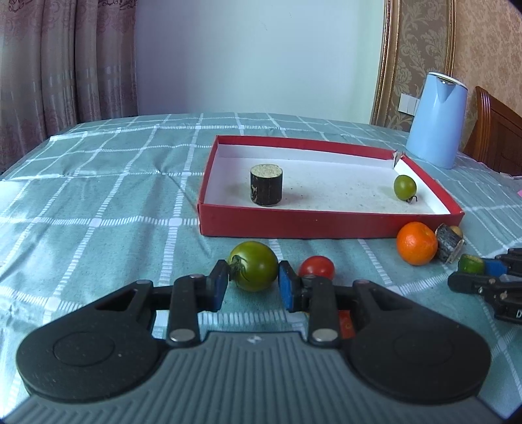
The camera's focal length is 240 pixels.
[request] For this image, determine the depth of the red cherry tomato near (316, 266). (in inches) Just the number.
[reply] 6.7
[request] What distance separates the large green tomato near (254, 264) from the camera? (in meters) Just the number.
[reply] 0.147
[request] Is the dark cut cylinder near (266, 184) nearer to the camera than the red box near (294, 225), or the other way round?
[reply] red box
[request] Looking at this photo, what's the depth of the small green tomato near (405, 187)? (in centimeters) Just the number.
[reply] 28.8
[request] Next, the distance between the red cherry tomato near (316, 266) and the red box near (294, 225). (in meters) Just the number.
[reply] 0.053
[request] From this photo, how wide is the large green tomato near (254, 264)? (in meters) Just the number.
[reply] 0.027
